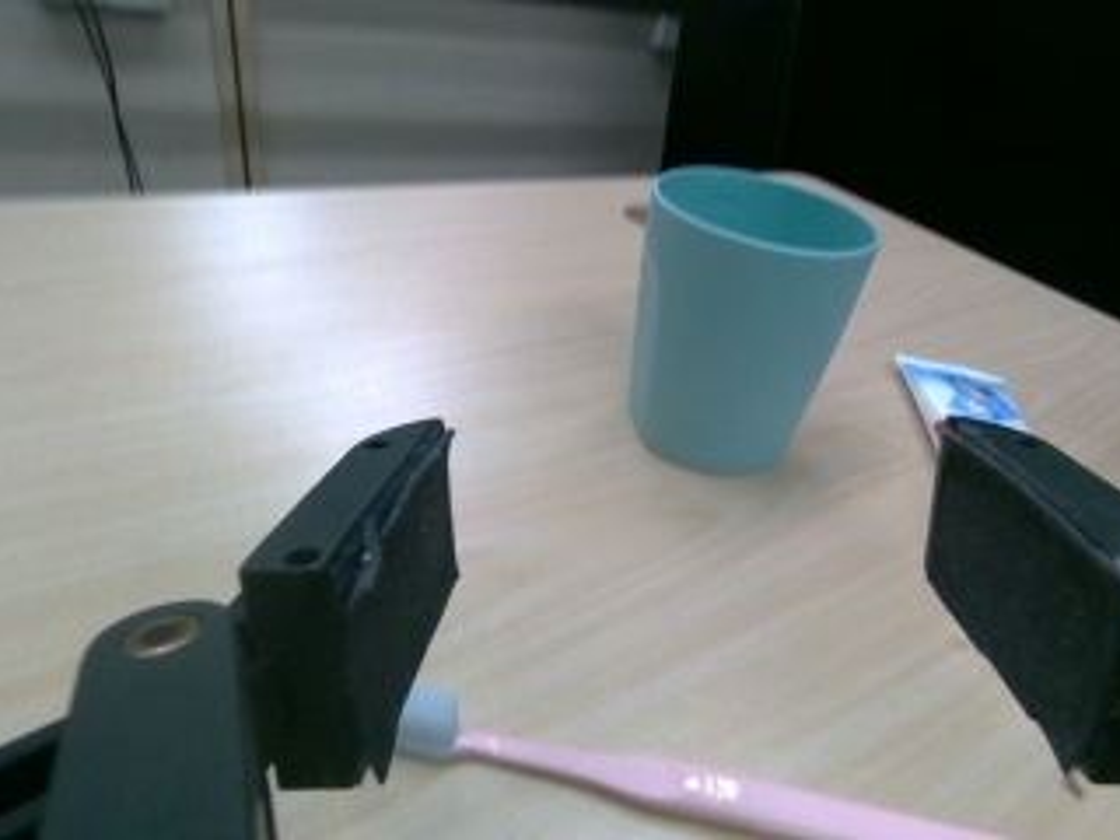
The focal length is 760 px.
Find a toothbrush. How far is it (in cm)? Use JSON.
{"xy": [694, 792], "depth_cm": 19.4}
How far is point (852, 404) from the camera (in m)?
0.380
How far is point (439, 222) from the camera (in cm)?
48.2
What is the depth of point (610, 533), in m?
0.270
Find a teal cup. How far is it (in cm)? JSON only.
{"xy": [761, 250], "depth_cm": 24.6}
